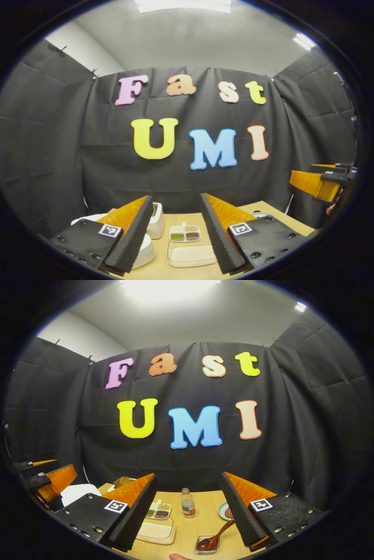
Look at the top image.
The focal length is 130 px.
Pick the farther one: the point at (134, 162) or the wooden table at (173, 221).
The point at (134, 162)
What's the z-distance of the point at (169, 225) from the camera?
64 centimetres
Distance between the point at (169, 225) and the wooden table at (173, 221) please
5 centimetres
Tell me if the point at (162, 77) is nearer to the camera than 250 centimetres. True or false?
True
